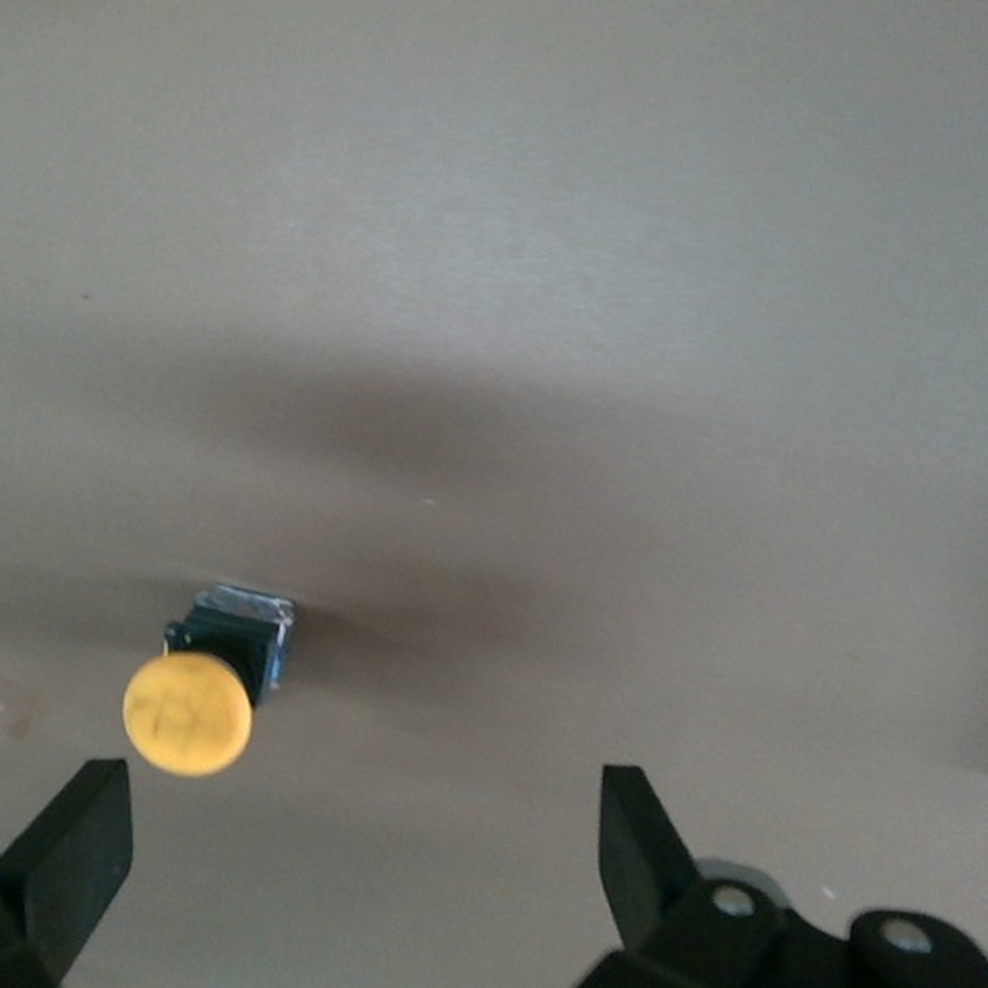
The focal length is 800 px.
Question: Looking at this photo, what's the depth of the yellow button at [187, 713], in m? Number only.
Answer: 0.238

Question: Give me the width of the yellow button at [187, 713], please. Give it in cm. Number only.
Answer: 3.8

